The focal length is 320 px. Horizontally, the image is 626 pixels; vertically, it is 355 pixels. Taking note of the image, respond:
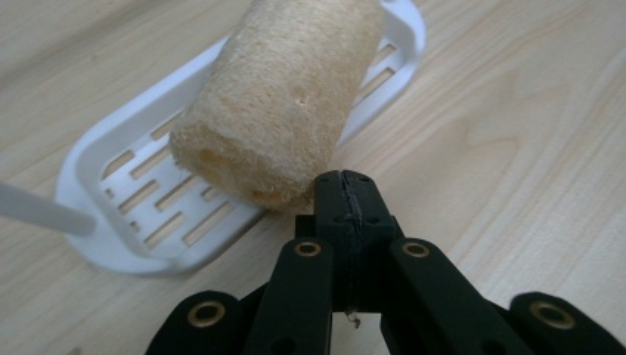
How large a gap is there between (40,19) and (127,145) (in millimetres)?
91

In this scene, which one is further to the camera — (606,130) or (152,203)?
(606,130)

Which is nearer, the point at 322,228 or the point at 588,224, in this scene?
the point at 322,228

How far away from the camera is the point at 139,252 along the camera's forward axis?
0.115 m

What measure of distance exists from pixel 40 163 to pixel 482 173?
18.6 cm

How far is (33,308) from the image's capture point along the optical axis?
11.4cm

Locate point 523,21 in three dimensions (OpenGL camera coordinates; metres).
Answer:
(0.110, 0.082, -0.167)

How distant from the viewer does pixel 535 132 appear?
144 millimetres

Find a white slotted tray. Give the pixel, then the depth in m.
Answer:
[148, 198], 0.126 m

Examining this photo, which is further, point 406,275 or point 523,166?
point 523,166

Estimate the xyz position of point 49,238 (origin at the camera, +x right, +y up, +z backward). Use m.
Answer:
(-0.101, -0.023, -0.122)

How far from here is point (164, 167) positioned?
130 mm

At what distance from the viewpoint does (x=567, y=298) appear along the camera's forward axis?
120mm

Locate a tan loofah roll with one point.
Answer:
(278, 96)

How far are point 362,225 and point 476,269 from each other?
0.072m

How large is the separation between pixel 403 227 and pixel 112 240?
0.107 metres

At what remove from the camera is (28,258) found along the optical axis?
0.120 metres

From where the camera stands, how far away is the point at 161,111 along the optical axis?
0.434 ft

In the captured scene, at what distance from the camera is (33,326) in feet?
0.367
